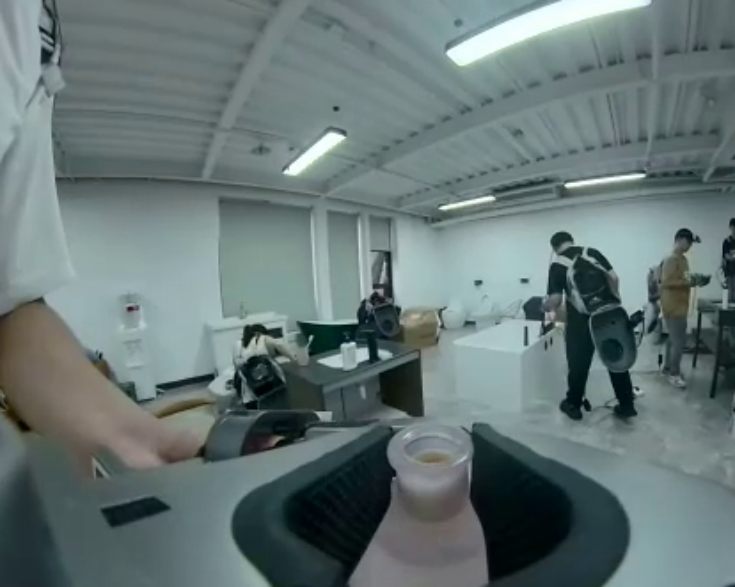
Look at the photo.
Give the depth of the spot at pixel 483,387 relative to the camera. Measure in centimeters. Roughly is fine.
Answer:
It's roughly 231 centimeters from the lens.
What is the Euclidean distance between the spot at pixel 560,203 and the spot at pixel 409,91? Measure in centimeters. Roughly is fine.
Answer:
About 382 centimeters, straight-line.
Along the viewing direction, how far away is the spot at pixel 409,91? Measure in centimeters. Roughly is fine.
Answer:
It's 214 centimeters away.
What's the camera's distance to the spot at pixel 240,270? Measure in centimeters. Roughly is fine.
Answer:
Roughly 412 centimeters from the viewpoint.
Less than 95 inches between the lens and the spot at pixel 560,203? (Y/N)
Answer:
N
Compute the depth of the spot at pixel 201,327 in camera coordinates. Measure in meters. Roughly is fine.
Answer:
About 3.70 meters.
